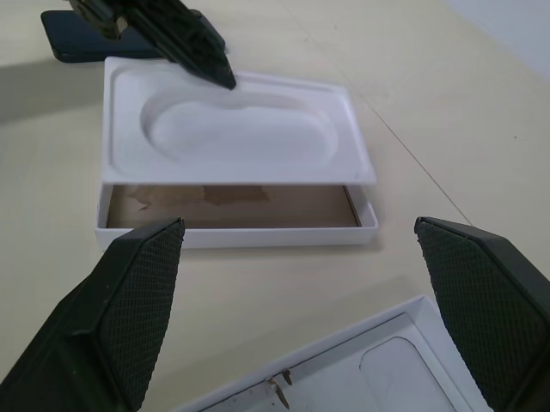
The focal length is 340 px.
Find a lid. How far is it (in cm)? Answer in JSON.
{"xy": [176, 129], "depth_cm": 22.3}
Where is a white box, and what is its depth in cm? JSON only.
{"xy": [396, 362], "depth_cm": 19.1}
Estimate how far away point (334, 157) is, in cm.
25.3
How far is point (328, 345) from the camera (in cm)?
19.0
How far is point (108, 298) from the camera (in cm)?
6.0
